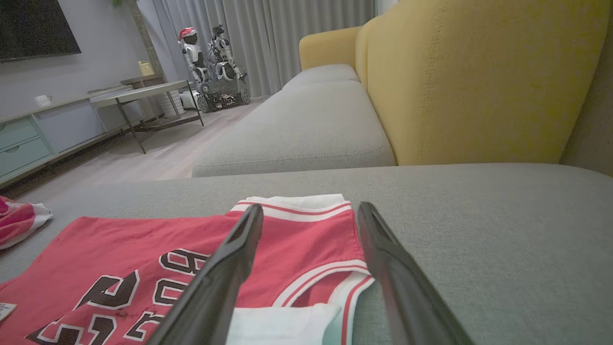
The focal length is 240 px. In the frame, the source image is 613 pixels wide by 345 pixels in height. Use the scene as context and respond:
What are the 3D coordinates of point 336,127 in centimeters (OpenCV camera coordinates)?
(8.4, -12.5, 67.0)

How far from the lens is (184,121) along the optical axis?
241.3 cm

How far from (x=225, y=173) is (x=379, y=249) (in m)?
0.60

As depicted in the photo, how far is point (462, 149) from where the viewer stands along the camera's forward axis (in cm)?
46.5

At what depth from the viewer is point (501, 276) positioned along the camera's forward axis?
0.614 feet

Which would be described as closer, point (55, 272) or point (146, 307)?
point (146, 307)

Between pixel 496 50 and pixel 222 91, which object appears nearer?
pixel 496 50

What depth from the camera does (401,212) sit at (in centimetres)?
27.6

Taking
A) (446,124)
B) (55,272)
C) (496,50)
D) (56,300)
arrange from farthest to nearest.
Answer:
(446,124)
(496,50)
(55,272)
(56,300)

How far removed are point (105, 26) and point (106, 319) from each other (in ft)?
11.99

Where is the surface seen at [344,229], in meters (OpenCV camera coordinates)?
(0.039, 0.058, 0.237)

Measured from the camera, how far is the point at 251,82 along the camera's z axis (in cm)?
372.7

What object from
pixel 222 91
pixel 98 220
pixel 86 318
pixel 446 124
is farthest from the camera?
pixel 222 91

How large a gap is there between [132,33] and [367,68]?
3189 millimetres

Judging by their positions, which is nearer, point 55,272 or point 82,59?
point 55,272

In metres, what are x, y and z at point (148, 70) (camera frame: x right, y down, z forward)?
(-1.839, -1.194, 2.810)

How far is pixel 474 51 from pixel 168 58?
13.833ft

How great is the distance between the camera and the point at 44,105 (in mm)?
1821

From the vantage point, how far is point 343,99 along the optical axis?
97.3cm

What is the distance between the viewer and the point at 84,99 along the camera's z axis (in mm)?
2050

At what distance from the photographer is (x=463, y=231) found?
0.24m

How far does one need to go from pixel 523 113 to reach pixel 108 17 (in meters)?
3.85

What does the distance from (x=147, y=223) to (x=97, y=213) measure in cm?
15.8
